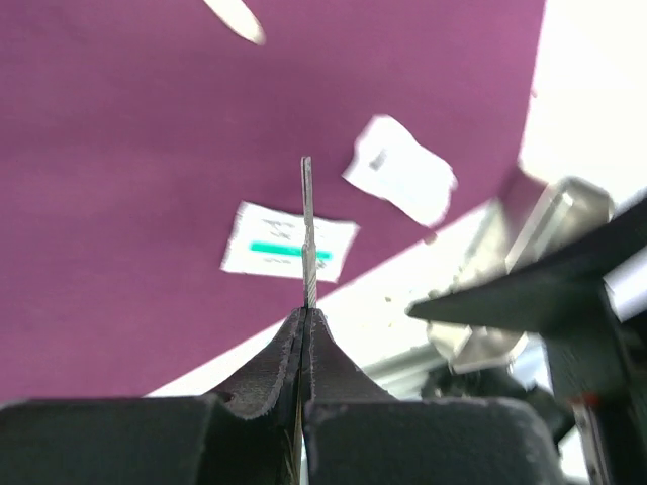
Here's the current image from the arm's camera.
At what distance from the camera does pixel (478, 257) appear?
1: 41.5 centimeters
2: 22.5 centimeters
1
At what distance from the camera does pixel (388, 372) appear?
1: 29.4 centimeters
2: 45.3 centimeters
2
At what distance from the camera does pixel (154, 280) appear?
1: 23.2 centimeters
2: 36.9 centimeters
1
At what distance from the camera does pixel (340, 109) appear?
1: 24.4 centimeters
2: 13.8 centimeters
1
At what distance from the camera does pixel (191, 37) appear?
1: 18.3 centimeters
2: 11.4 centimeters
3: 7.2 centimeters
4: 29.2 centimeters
1
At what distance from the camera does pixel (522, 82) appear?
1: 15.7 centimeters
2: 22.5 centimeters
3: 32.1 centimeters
3
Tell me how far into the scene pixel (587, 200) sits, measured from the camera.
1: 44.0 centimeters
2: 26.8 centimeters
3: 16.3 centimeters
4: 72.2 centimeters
1
